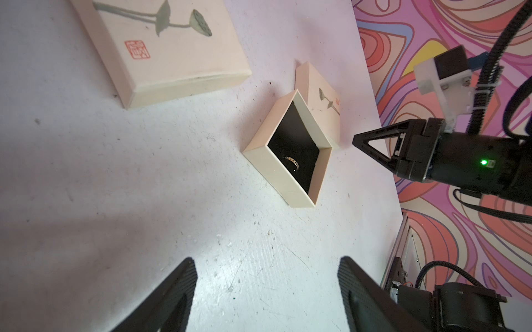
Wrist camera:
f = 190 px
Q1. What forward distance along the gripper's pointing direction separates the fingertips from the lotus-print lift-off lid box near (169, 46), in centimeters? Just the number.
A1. 5.9

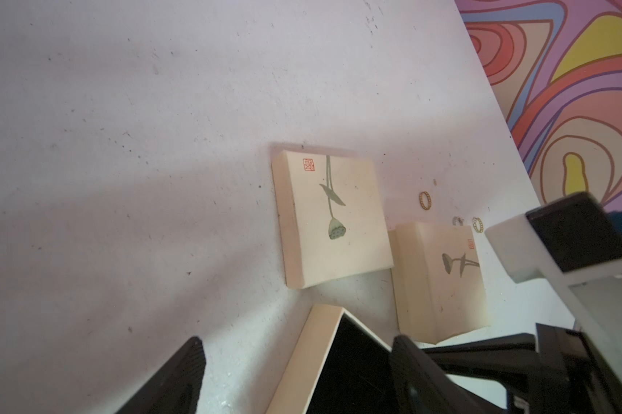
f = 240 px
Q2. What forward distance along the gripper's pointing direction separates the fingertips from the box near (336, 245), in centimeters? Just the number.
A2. 8.1

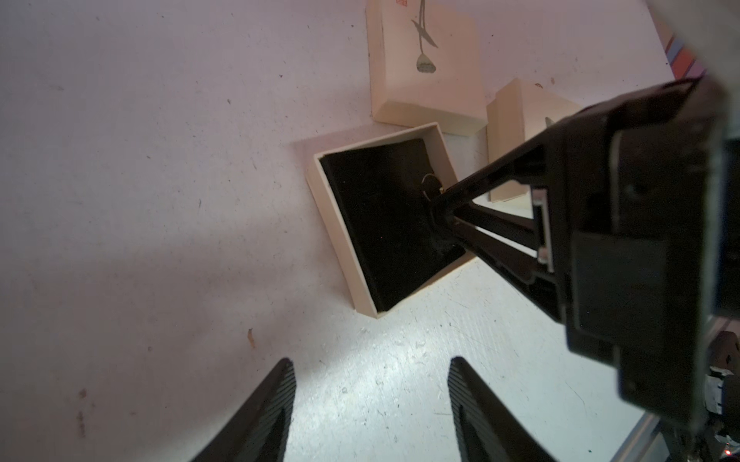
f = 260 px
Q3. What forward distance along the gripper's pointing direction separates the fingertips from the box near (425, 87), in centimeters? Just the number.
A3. 13.9

